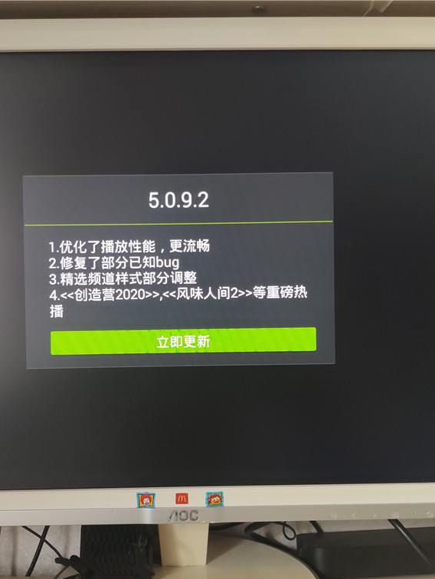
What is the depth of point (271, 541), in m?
0.571
